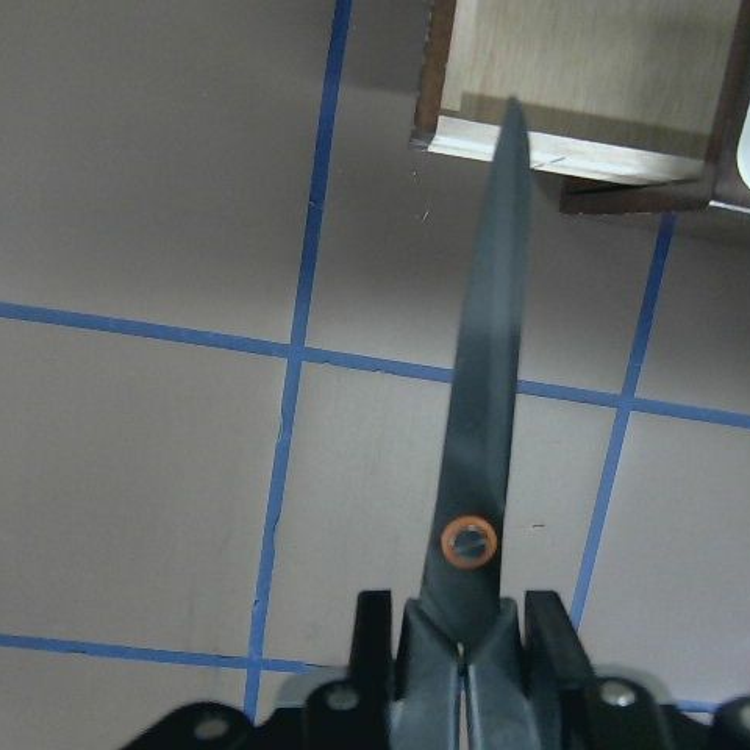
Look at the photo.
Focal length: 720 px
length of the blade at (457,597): 9.6cm
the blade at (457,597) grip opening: 1.2cm
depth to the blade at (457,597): 14.4cm
